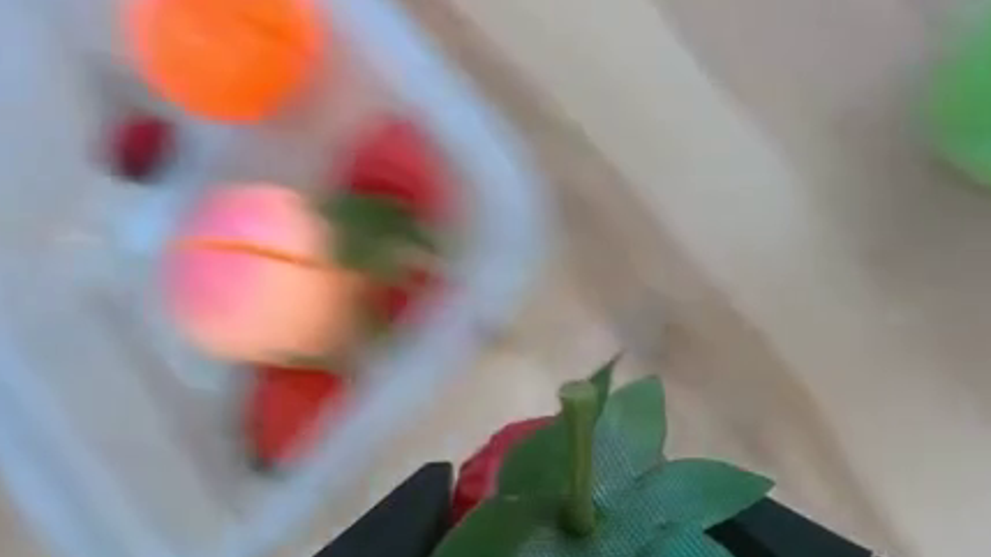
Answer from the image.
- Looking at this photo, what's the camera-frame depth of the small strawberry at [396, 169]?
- Approximately 21.3 cm.
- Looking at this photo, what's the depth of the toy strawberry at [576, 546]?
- Approximately 8.1 cm.
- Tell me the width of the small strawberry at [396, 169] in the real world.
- Maybe 3.1 cm.
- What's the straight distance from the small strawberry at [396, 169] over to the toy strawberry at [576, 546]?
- That's roughly 15.8 cm.
